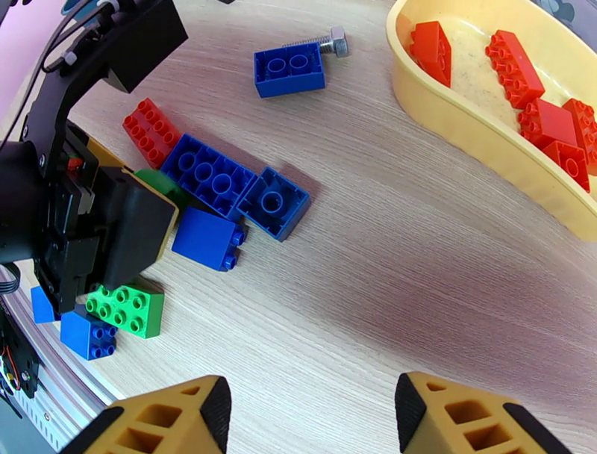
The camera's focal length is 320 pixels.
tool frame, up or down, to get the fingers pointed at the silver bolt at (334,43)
For pointing at the silver bolt at (334,43), the required vertical shift in the gripper frame is up.
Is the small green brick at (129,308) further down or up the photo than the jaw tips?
The small green brick at (129,308) is further up in the photo.
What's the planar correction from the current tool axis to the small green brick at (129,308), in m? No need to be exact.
To center the small green brick at (129,308) on the tool axis, the gripper moves 0.12 m to the left and 0.04 m down.
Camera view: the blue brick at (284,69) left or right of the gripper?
Hmm, left.
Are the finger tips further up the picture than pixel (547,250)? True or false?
False.
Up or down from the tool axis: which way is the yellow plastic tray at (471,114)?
For pointing at the yellow plastic tray at (471,114), the required vertical shift in the gripper's own frame is up.
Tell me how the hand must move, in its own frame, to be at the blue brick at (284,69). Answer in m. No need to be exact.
In the gripper's frame, the offset from the fingertips to the blue brick at (284,69) is 0.02 m to the left, 0.10 m up and 0.17 m forward.
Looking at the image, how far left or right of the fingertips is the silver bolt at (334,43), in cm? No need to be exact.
It comes to 2 cm to the right.
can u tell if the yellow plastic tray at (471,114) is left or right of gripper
For the yellow plastic tray at (471,114), it's right.
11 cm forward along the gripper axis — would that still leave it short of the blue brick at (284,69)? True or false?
True.
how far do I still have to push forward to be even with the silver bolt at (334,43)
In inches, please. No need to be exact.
Estimated 7 in.
